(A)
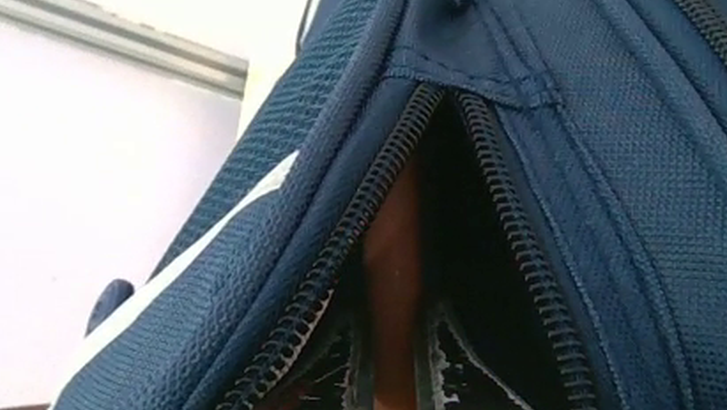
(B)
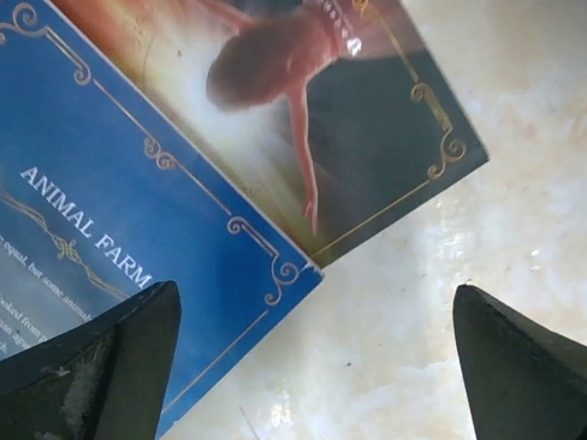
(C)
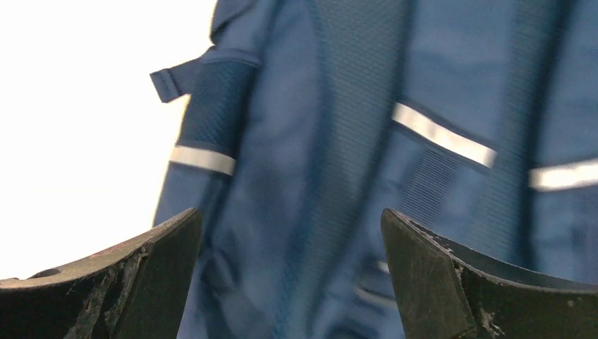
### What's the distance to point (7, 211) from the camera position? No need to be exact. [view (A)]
About 669 mm

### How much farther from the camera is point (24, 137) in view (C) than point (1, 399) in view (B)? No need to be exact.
180 mm

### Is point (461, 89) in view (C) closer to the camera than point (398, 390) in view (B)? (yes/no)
Yes

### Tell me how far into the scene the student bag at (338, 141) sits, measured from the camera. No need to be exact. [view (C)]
About 180 mm

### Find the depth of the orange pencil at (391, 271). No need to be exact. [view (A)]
About 124 mm

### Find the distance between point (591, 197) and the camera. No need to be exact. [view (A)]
About 107 mm

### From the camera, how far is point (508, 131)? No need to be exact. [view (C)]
About 173 mm

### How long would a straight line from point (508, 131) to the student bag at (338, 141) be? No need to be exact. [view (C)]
About 97 mm

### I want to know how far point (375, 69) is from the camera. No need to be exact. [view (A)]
About 112 mm

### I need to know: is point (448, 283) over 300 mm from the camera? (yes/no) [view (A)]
No

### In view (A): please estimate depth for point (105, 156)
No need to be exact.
About 722 mm

